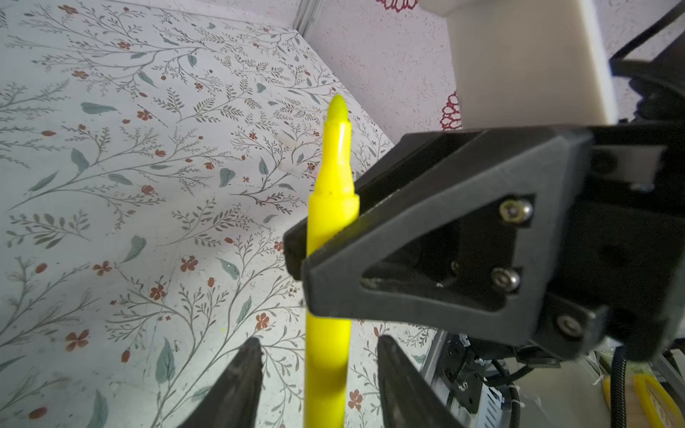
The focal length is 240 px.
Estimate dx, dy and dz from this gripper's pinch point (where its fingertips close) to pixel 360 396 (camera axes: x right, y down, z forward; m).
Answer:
(0.044, 0.145, 0.177)

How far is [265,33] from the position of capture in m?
0.582

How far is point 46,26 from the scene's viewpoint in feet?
1.011

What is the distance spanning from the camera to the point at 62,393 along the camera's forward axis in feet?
0.562

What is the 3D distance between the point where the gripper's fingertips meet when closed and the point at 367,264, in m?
0.048

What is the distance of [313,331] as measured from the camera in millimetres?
83

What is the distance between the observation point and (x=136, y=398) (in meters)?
0.188

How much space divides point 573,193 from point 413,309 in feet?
0.183

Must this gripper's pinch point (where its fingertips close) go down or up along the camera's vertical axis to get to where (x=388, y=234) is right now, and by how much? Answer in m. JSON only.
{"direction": "up", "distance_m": 0.045}

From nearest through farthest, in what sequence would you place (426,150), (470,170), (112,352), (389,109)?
1. (470,170)
2. (426,150)
3. (112,352)
4. (389,109)

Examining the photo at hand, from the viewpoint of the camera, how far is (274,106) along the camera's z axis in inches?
17.97

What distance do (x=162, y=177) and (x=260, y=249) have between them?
140 mm

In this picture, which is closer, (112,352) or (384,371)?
(384,371)

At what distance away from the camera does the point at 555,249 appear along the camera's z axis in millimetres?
73

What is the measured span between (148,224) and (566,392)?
73.6cm

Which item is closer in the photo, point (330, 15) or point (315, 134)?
point (315, 134)

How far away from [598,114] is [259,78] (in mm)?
505

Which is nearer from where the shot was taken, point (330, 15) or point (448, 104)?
point (448, 104)

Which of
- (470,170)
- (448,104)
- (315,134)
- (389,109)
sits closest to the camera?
(470,170)

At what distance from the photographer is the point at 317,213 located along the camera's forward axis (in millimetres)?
80

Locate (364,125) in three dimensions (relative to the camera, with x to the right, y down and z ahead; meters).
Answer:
(0.104, -0.201, 0.596)

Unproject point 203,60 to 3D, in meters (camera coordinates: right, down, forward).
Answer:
(-0.208, -0.250, 0.425)

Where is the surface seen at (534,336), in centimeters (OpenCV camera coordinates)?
(7.1, 3.9, 8.0)

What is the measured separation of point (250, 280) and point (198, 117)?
9.43 inches

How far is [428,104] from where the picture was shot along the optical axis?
1.951 feet

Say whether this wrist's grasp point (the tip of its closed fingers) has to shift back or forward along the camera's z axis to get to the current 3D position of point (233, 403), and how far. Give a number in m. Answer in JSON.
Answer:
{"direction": "back", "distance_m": 0.031}
